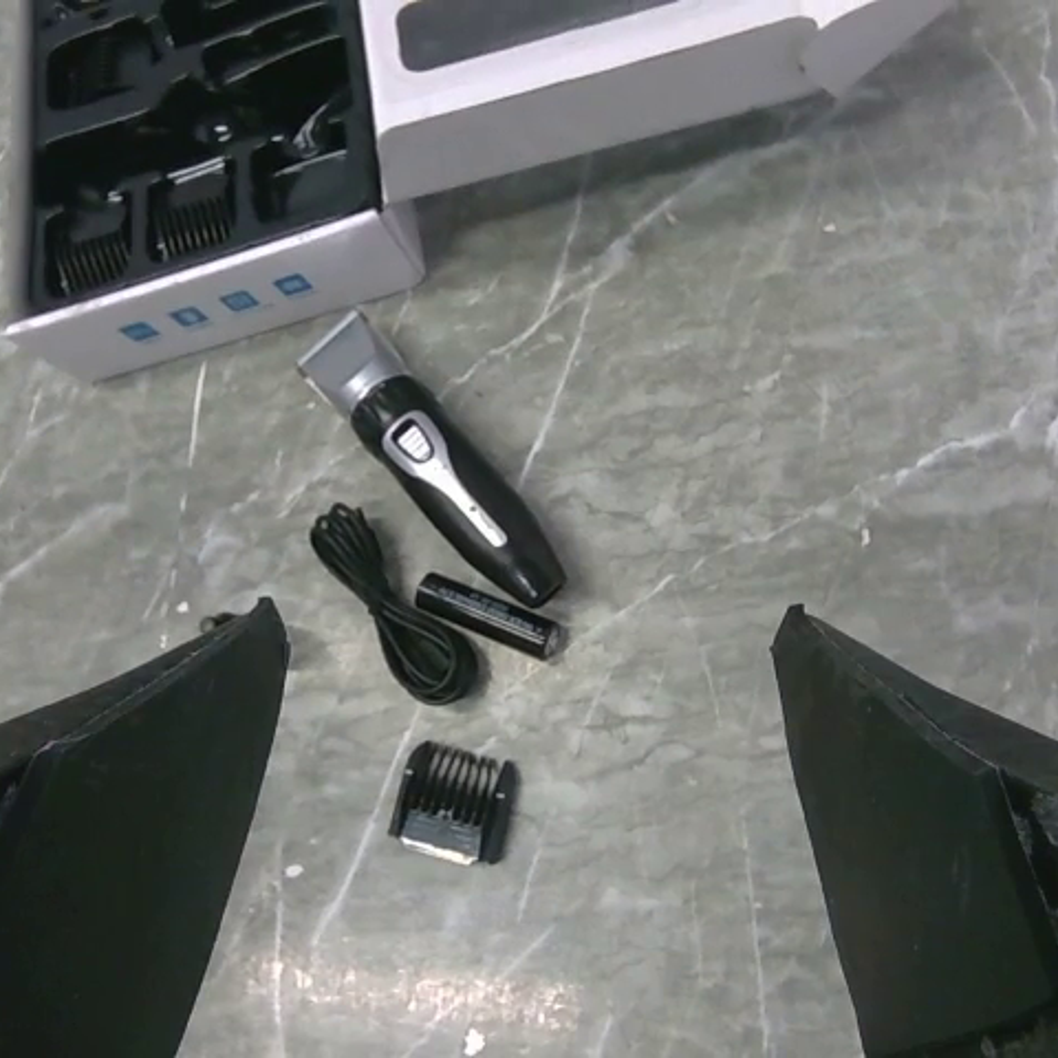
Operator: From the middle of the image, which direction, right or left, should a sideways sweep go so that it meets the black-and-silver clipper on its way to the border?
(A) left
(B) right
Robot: A
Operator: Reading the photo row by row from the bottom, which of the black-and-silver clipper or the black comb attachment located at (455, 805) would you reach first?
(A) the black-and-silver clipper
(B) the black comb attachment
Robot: B
